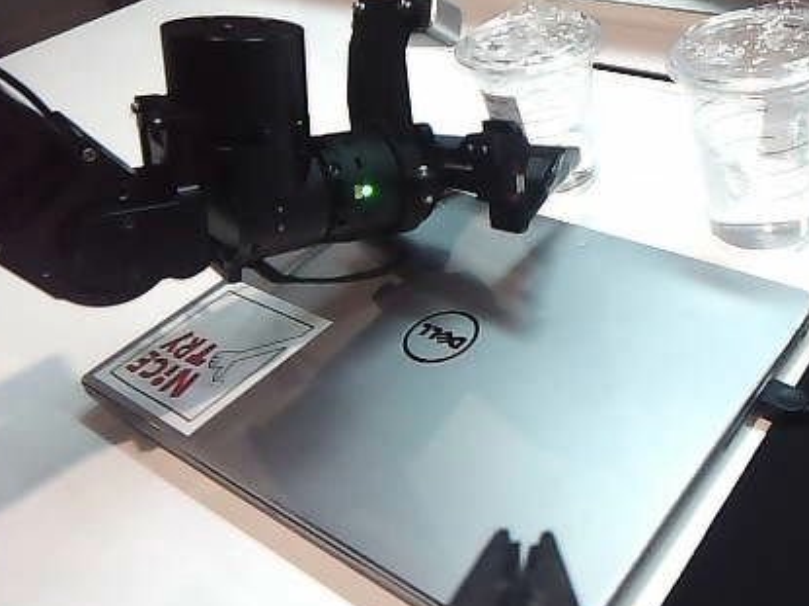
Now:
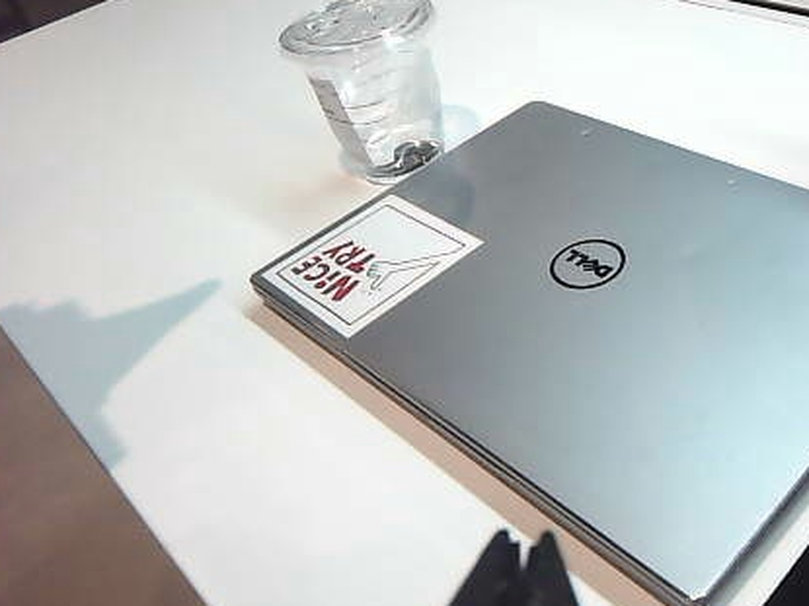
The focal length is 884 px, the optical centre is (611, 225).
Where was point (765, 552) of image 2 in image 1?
out of view
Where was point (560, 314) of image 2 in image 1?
[414, 389]
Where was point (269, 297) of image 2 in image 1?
[103, 398]
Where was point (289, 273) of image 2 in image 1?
[124, 371]
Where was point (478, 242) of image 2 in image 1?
[326, 323]
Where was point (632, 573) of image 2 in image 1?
out of view
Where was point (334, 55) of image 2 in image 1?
hidden
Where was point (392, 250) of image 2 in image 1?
[235, 338]
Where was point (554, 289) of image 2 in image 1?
[407, 365]
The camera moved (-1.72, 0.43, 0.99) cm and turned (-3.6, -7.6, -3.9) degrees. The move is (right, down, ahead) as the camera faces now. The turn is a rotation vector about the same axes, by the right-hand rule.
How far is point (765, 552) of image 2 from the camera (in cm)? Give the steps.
In image 1: out of view, so can't triangulate
Depth ≈ 33.8 cm
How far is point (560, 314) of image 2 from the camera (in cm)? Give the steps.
In image 1: (414, 389)
Lens distortion: small
Corrected for the turn = (414, 389) rotated by (3.6, 7.6, 3.9) degrees = (527, 320)
Disparity in x = 527 − 560 = -33 px
Pixels from centre = 527 − 611 = -84 px
Depth = (focal length × move right − pixels from centre × move ahead) ÷ disparity = (884 × (-1.72) − (-84) × 0.99) ÷ (-33) = (-1520.48 − (-83.16)) ÷ (-33) = -1437.32 ÷ (-33) = 43.6 cm
